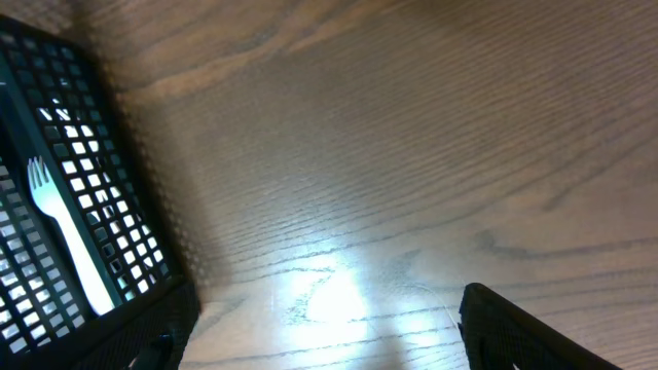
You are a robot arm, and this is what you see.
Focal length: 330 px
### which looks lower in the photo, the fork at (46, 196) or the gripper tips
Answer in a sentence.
The gripper tips are lower in the photo.

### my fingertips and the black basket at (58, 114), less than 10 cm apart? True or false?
False

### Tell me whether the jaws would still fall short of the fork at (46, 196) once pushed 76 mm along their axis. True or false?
True

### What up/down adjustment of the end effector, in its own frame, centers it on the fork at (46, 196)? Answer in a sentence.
The TCP, moving up or down in the gripper's own frame to center on the fork at (46, 196), needs to go 5.8 cm down.

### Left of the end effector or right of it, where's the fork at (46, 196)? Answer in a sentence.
Relative to my fingers, the fork at (46, 196) is on my left.

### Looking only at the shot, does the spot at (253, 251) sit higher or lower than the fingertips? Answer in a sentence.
The spot at (253, 251) is higher in the shot.

